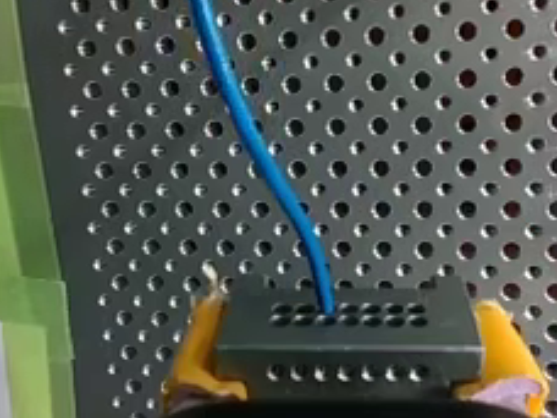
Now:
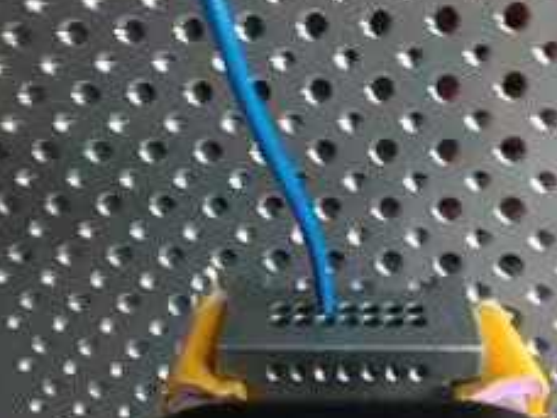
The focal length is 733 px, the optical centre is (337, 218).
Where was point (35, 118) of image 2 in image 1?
[158, 333]
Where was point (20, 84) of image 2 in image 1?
[151, 312]
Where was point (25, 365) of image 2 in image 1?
out of view
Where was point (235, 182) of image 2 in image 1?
hidden
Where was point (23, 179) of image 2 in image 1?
[145, 371]
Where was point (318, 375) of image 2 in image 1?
moved
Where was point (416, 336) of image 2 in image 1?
moved
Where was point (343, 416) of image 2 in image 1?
on the gripper
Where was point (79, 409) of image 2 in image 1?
out of view
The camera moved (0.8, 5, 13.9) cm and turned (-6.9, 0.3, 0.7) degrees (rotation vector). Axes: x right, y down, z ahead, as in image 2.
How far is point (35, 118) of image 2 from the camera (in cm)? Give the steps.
Match in image 1: (158, 333)
Lens distortion: small
Without the rotation = (158, 333) rotated by (6.9, -0.3, -0.7) degrees = (157, 246)
Parallax in y = 246 - 118 = 128 px
Pixels from centre = 246 - 218 = 28 px
Depth = (focal length * move down - pixels from centre * move ahead) / parallax = (733 * 5 - 28 * 13.9) / 128 = (3665 - 389.2) / 128 = 3275.8 / 128 = 25.6 cm
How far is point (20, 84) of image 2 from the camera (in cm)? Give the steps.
Match in image 1: (151, 312)
Lens distortion: small
Without the rotation = (151, 312) rotated by (6.9, -0.3, -0.7) degrees = (149, 226)
Parallax in y = 226 - 84 = 142 px
Pixels from centre = 226 - 218 = 8 px
Depth = (focal length * move down - pixels from centre * move ahead) / parallax = (733 * 5 - 8 * 13.9) / 142 = (3665 - 111.2) / 142 = 3553.8 / 142 = 25.0 cm
